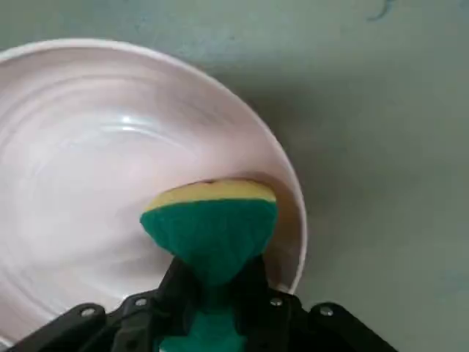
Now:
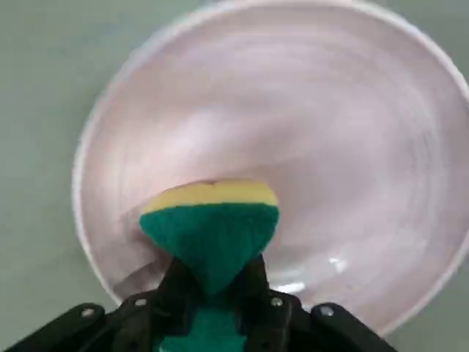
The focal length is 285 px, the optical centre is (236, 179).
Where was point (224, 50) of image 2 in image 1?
[74, 76]
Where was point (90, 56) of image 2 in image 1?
out of view
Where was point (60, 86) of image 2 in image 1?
out of view
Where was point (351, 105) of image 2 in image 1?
[199, 144]
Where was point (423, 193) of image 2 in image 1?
hidden
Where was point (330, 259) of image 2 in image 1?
hidden
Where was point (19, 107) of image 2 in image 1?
out of view
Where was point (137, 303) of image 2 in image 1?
on the gripper
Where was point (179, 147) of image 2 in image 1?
[36, 158]
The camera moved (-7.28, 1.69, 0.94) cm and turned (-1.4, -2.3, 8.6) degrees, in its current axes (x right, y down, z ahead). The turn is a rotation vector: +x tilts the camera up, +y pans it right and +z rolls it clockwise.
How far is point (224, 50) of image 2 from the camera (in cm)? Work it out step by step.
In image 1: (74, 76)
Lens distortion: small
Without the rotation = (74, 76) rotated by (1.4, 2.3, -8.6) degrees = (74, 95)
Disparity in x = 74 - 224 = -150 px
Pixels from centre = 74 - 236 = -162 px
Depth = (focal length * move right - pixels from centre * move ahead) / disparity = (285 * (-7.28) - (-162) * 0.94) / (-150) = (-2074.8 - (-152.28)) / (-150) = -1922.52 / (-150) = 12.8 cm
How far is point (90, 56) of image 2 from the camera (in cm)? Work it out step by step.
In image 1: out of view, so can't triangulate
Depth: about 13.3 cm
